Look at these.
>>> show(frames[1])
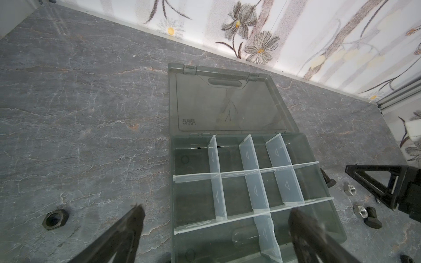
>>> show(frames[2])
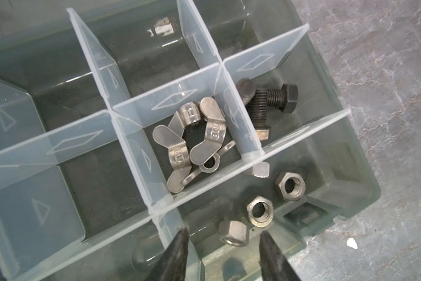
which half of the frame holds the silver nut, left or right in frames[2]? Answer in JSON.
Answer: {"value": "right"}
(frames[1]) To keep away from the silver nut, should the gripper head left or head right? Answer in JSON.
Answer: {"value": "left"}
